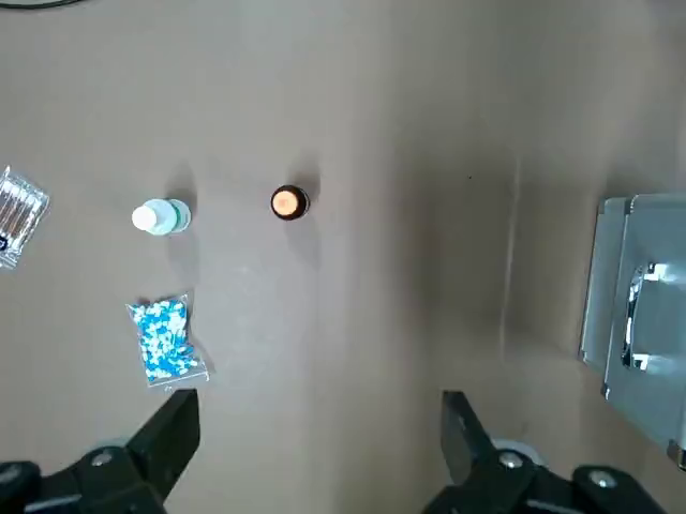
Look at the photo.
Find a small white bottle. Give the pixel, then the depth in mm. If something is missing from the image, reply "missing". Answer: [162, 218], 512 millimeters
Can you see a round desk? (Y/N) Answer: N
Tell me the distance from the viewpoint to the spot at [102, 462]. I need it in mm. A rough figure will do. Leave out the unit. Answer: 95
